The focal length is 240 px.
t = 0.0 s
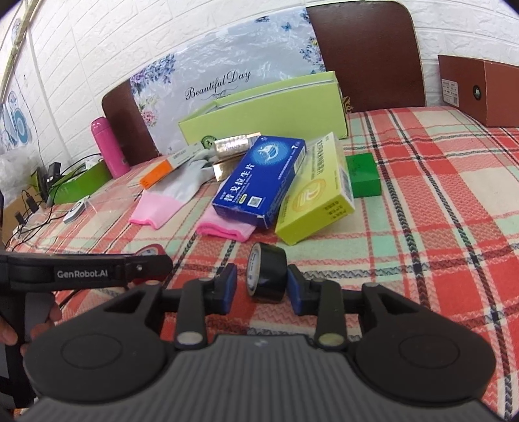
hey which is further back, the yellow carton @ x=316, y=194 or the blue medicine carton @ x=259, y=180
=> the blue medicine carton
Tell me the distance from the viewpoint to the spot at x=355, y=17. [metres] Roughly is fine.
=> 0.33 m
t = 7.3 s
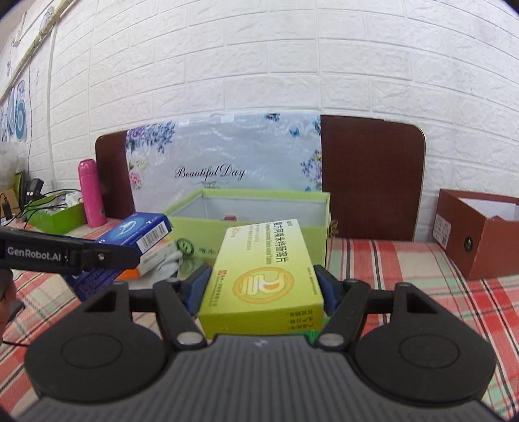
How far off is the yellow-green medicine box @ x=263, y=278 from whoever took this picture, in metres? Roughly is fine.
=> 0.12 m
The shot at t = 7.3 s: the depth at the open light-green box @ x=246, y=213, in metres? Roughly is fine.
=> 0.51 m
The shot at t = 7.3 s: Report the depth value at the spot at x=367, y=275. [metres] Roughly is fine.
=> 0.34 m
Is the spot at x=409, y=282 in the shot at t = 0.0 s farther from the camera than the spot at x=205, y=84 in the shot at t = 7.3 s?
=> no
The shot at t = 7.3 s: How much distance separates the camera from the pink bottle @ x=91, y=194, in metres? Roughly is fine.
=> 0.57 m
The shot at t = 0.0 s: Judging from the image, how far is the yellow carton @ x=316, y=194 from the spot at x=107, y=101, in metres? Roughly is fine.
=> 0.73 m
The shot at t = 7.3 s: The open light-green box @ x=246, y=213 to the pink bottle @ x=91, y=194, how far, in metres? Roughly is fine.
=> 0.46 m
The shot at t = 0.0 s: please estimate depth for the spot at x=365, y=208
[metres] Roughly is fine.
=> 0.21 m
